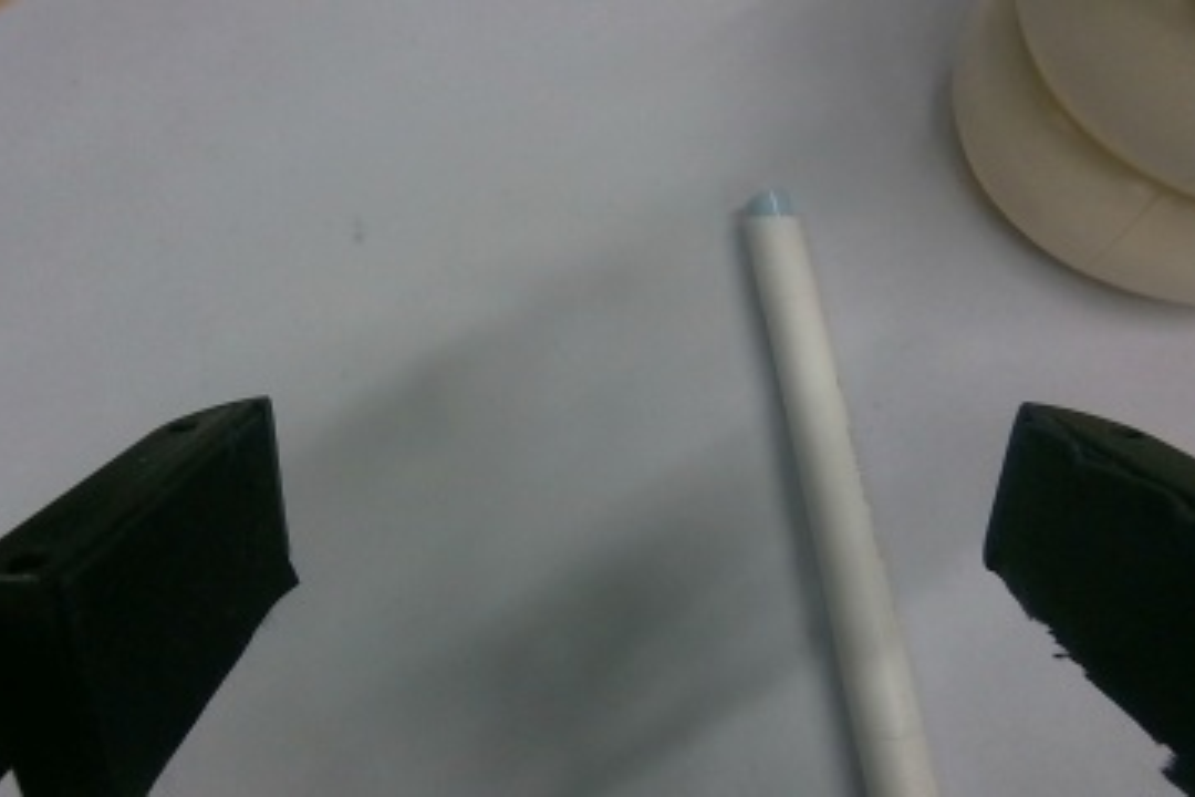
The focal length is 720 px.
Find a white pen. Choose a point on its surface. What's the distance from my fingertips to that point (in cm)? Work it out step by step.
Where the fingertips would meet: pixel (629, 447), depth ≈ 11.4 cm
White pen: pixel (834, 499), depth ≈ 14.9 cm
Ahead = object depth − fingertip depth = 14.9 − 11.4 = 3.5 cm
Right of the fingertips ≈ 4.6 cm
Down from the fingertips ≈ 1.3 cm
Total distance = √(ahead² + right² + down²) = √(3.5² + 4.6² + 1.3²) = 5.9 cm
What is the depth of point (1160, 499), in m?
0.067
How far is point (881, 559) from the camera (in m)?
0.145
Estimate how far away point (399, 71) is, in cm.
20.8
